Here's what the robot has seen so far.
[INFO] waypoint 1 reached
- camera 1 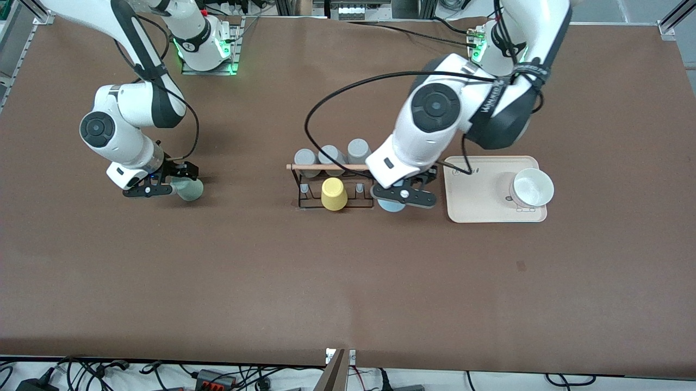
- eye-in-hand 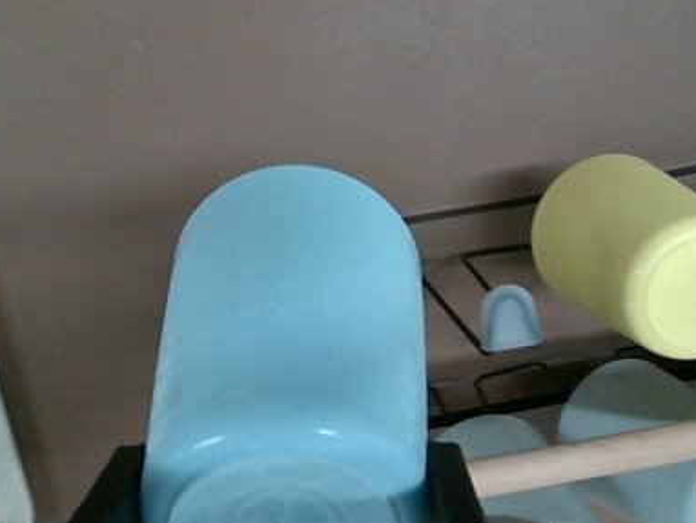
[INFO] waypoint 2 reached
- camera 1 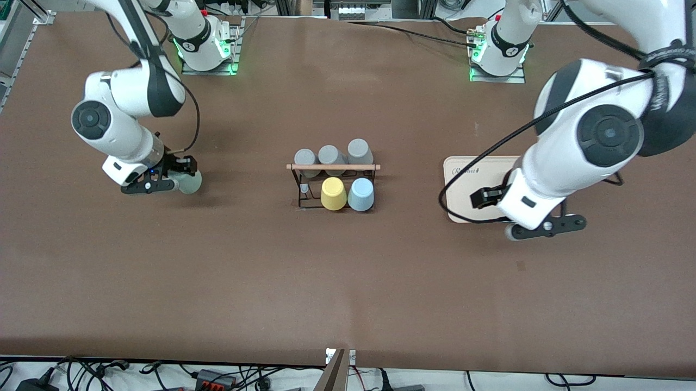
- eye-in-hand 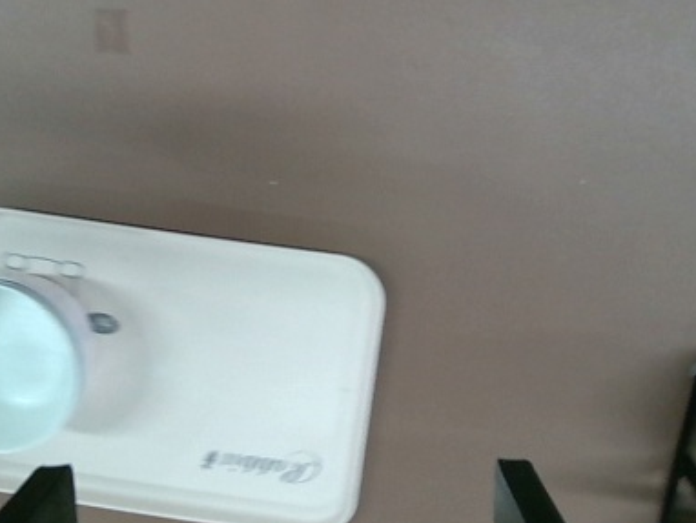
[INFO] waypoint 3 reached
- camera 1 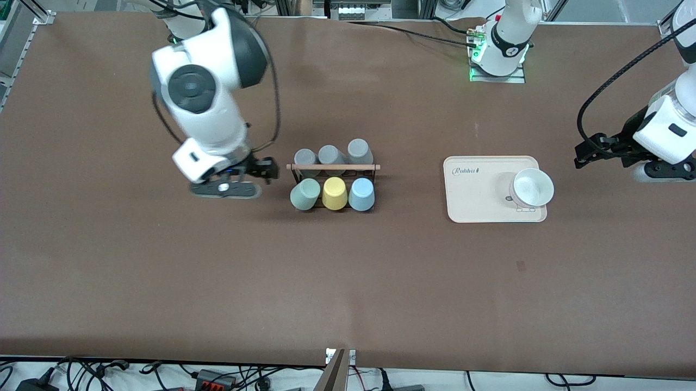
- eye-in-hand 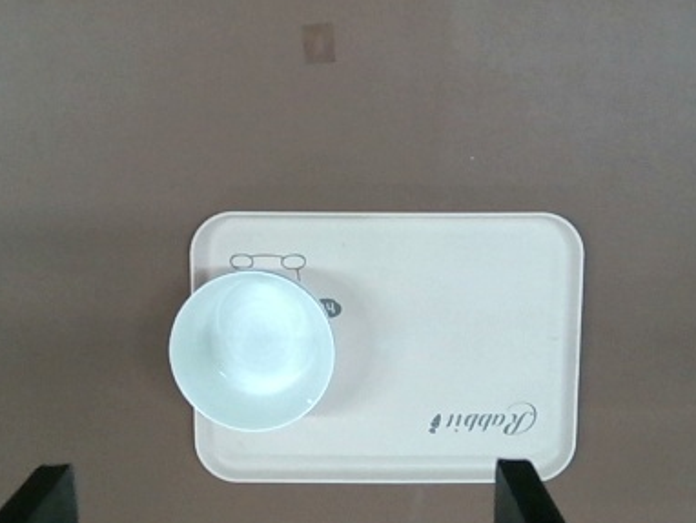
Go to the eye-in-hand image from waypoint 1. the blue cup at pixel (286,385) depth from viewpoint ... 13.4 cm
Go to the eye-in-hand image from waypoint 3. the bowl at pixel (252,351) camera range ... 55.6 cm
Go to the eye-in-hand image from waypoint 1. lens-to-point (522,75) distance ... 39.8 cm
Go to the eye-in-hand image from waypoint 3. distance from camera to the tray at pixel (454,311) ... 56.7 cm
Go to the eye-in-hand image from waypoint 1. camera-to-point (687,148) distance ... 41.5 cm
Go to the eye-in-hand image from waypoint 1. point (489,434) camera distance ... 37.1 cm
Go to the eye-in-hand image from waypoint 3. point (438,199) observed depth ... 55.2 cm
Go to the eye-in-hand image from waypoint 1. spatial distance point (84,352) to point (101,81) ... 16.1 cm
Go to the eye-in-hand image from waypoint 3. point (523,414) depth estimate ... 58.3 cm
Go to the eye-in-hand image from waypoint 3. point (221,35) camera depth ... 52.7 cm
